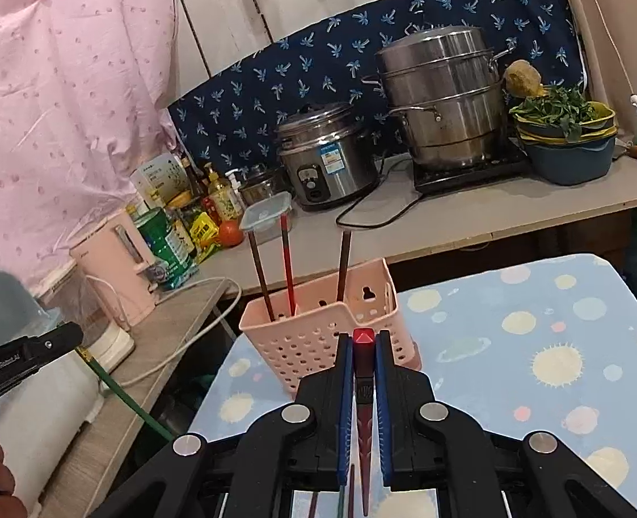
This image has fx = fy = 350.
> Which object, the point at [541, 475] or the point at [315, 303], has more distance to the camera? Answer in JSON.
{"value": "point at [315, 303]"}
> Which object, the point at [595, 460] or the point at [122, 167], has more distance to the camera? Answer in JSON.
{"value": "point at [122, 167]"}
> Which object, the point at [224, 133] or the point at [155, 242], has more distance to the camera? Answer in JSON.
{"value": "point at [224, 133]"}
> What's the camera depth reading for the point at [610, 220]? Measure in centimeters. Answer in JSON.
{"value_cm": 59.1}
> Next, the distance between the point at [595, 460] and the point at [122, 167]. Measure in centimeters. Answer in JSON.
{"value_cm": 134.8}
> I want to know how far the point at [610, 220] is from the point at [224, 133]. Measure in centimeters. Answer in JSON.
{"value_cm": 125.9}
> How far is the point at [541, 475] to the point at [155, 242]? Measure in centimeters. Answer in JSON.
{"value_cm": 95.2}
